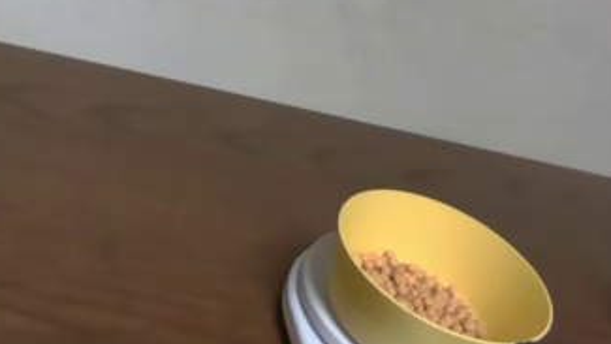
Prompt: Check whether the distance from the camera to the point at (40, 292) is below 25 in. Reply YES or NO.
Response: YES

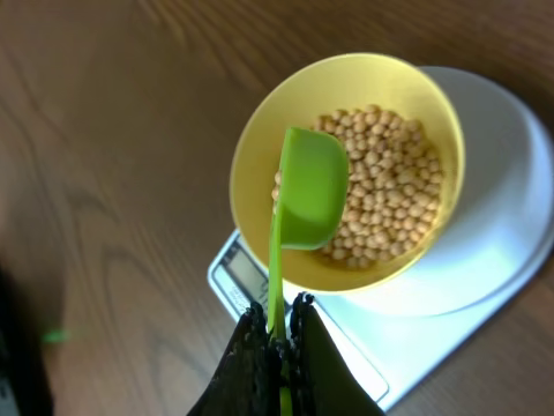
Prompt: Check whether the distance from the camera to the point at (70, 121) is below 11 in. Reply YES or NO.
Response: NO

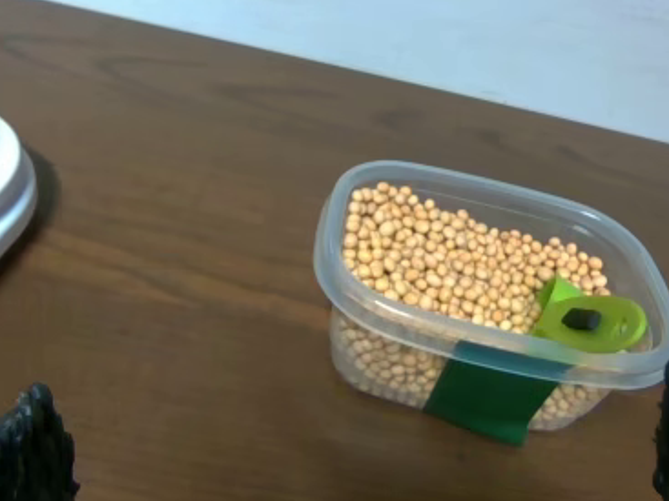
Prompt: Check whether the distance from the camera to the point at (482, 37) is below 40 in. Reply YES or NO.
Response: YES

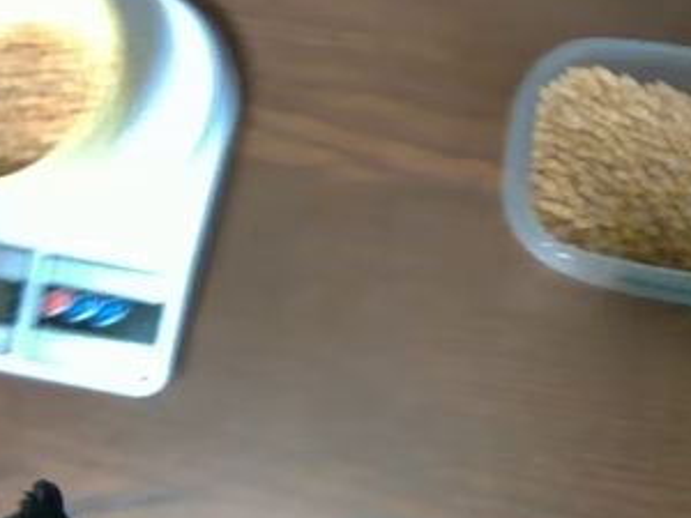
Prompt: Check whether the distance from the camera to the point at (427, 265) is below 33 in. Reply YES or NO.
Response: YES

